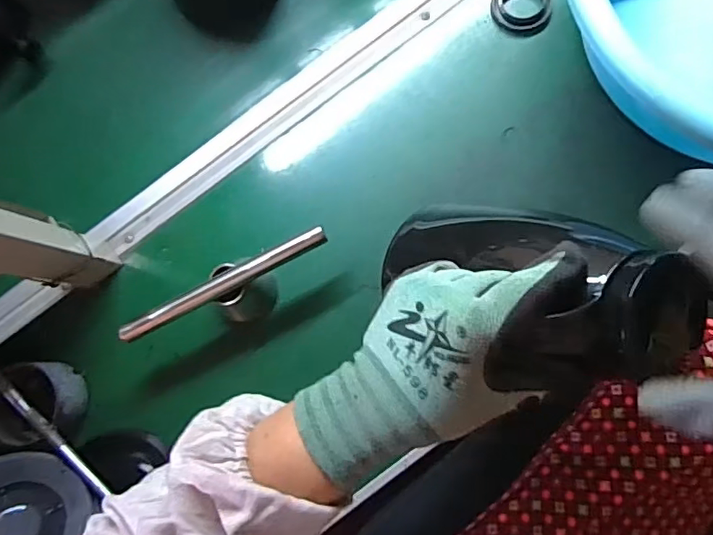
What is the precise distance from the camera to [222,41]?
1.960ft

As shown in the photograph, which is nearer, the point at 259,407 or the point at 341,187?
the point at 259,407

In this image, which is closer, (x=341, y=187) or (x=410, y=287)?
(x=410, y=287)

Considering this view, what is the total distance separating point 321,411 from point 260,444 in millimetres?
41

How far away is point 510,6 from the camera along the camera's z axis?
54.5 cm

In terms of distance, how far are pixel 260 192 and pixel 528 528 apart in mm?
382

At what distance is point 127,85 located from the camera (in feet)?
2.014

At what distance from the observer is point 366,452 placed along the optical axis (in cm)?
31.0

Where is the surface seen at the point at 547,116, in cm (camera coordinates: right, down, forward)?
(18.6, -14.7, 53.8)

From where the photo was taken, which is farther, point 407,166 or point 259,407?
point 407,166

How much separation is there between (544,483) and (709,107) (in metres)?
0.387

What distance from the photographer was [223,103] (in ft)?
2.045

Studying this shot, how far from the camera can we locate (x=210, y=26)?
1.922 ft

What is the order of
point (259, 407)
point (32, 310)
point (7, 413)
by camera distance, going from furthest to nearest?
1. point (32, 310)
2. point (7, 413)
3. point (259, 407)

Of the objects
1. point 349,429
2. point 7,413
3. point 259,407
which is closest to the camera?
point 349,429

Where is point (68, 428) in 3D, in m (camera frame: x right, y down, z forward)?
(-0.262, 0.146, 0.524)

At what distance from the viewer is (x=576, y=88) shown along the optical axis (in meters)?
0.534

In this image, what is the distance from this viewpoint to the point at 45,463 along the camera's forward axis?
49.6 cm

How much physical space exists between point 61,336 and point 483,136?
0.459m

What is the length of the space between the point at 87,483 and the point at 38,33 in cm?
48.9

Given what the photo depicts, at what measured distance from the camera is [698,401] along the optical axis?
283 millimetres

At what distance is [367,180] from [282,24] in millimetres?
204

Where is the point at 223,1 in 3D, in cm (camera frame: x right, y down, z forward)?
(-13.1, -26.3, 55.0)
